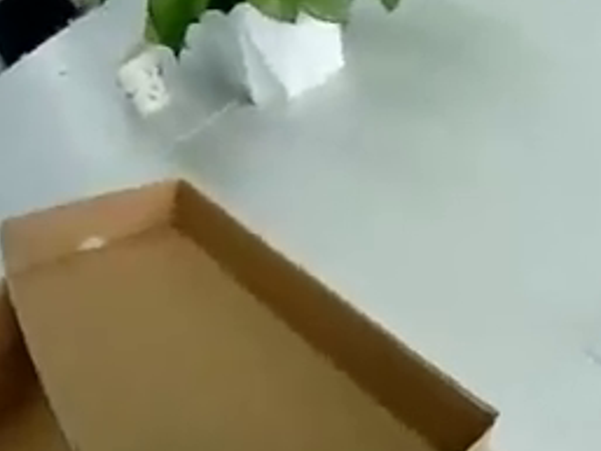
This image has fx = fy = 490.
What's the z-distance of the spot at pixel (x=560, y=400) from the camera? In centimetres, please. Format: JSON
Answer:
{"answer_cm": 22.9}
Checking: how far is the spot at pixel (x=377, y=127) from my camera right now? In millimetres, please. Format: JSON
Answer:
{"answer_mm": 445}
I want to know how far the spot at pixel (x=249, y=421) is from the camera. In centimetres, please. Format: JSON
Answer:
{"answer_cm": 23.5}
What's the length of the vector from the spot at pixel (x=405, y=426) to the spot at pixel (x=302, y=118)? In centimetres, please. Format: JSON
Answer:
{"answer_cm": 33.3}
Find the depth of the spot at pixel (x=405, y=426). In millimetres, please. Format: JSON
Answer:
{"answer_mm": 243}
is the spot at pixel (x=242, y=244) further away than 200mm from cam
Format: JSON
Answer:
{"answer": true}
